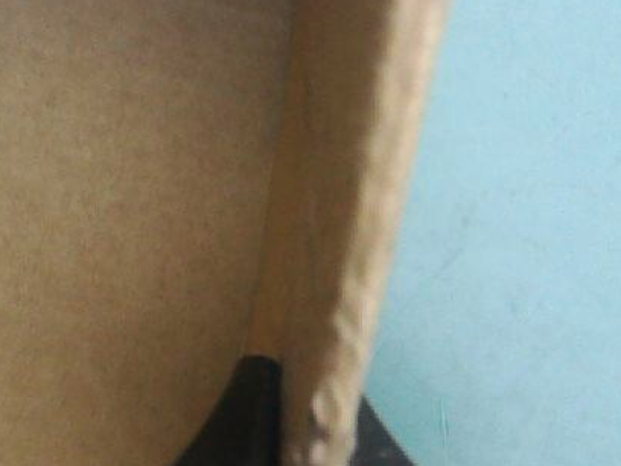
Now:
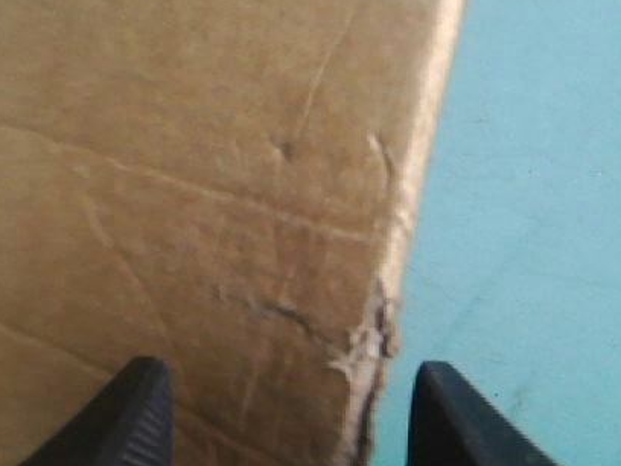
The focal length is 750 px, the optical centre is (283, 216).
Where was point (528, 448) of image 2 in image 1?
on the gripper
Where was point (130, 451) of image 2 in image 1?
on the gripper
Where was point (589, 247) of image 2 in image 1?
out of view
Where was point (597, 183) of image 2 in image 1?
out of view
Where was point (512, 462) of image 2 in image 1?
on the gripper
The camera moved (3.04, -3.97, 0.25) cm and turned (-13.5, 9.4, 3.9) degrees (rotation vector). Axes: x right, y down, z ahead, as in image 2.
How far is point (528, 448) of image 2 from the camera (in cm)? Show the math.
Match in image 1: it moves with the camera, so can't triangulate
Depth ≈ 9.2 cm
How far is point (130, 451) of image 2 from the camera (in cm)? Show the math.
Match in image 1: it moves with the camera, so can't triangulate
Depth ≈ 9.3 cm
